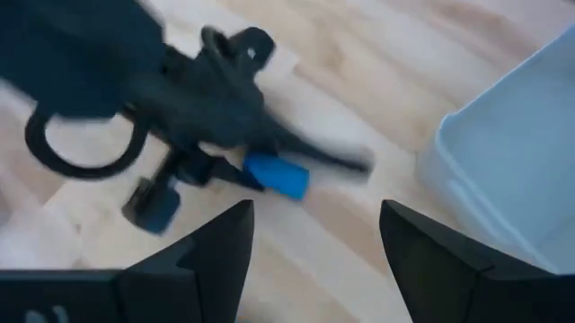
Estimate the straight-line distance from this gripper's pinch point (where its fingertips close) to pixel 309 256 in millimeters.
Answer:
180

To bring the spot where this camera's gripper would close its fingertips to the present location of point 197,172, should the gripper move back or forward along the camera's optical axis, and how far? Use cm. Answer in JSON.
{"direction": "forward", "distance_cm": 11.9}

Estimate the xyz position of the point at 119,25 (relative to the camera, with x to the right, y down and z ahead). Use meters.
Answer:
(-0.073, -0.060, 0.123)

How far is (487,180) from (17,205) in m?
0.487

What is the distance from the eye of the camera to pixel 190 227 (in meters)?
0.293

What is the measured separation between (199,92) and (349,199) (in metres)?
0.174

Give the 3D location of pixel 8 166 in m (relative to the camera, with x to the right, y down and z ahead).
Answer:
(-0.319, 0.001, 0.326)

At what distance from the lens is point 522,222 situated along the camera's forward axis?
264 millimetres

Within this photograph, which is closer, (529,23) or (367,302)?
(367,302)

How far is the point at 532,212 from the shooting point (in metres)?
0.264

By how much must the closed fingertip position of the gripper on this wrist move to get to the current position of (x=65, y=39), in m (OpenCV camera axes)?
(-0.099, -0.068, 0.004)

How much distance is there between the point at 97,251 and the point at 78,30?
0.255 metres

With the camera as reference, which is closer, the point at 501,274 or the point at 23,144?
the point at 501,274

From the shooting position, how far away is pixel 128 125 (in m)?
0.326

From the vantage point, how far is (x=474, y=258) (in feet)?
0.208

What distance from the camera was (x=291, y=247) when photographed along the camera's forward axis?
28.0cm

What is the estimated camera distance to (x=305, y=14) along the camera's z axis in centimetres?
34.1

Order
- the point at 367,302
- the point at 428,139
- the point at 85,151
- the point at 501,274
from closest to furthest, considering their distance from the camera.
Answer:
the point at 501,274 < the point at 367,302 < the point at 428,139 < the point at 85,151

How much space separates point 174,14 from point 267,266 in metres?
0.317

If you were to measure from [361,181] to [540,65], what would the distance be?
215 millimetres

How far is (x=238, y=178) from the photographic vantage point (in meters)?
0.271

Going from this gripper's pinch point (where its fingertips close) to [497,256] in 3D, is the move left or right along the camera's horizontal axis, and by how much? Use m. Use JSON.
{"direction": "right", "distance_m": 0.035}

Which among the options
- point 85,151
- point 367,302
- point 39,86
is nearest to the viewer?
point 39,86

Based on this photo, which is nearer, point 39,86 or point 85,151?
point 39,86

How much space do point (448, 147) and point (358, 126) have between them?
0.090 metres

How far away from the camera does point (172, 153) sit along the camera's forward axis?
0.744 feet

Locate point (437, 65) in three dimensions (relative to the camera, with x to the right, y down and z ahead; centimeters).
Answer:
(15.6, -10.8, 31.1)
